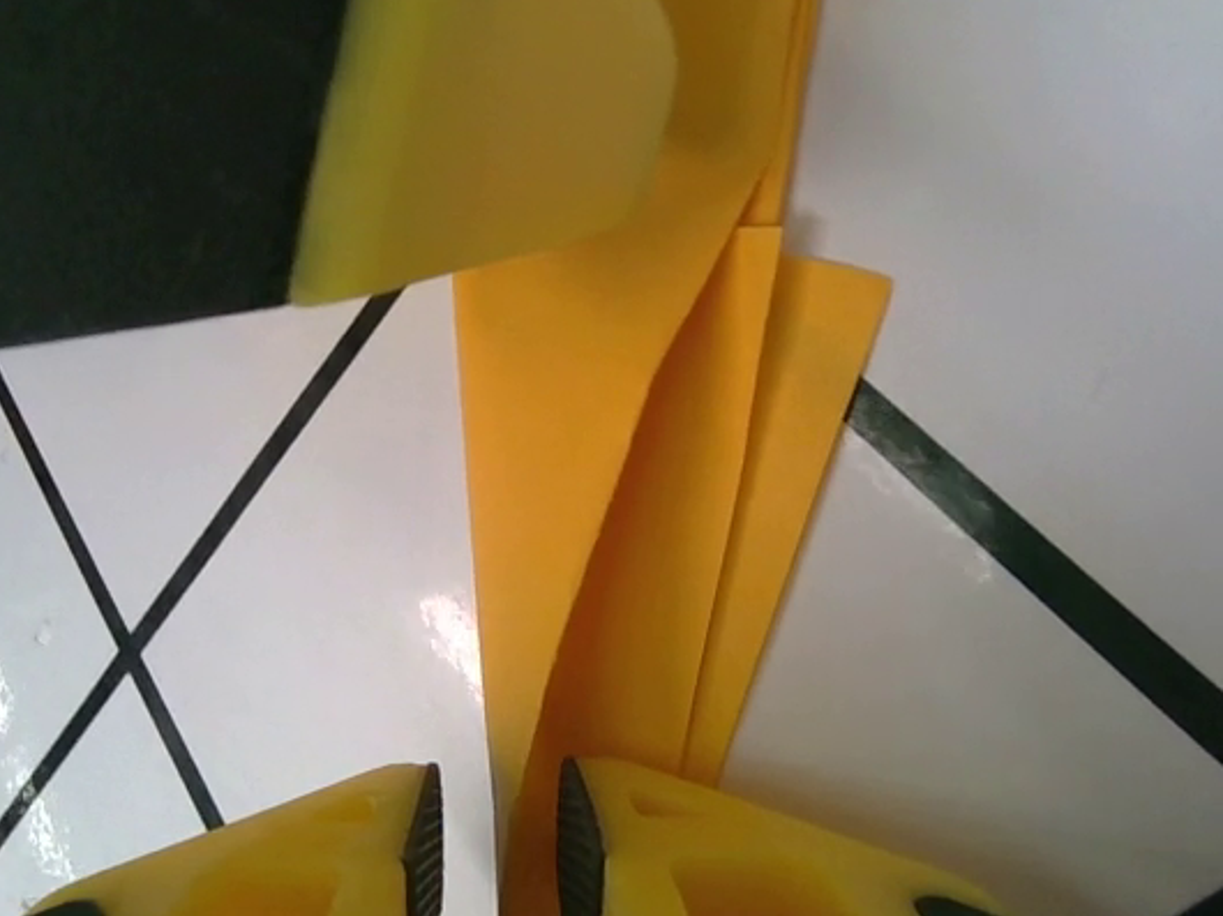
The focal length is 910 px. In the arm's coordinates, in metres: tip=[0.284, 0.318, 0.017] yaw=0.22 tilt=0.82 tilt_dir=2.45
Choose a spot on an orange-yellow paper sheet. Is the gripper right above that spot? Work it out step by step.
Orange-yellow paper sheet: pixel (661, 370)
Going straight down, the gripper lands at: (528, 801)
Offset right in the image ≈ 0.018 m
Offset up in the image ≈ 0.044 m
Image right, in the arm's axes = (cos(yaw), sin(yaw)) = (cos(0.22), sin(0.22)) = (0.976, 0.218)
Image up, in the arm's axes = (-sin(yaw), cos(yaw)) = (-0.218, 0.976)
Move = offset right · image right + offset up · image up = 0.018 · (0.976, 0.218) + 0.044 · (-0.218, 0.976) = (0.008, 0.047) m
Goal = tip + move = (0.284, 0.318) + (0.008, 0.047) = (0.292, 0.365) m
Distance to move = √(0.008² + 0.047²) = 0.048 m
Lined up (within 0.02 m)? 0.048 ≥ 0.02, so no
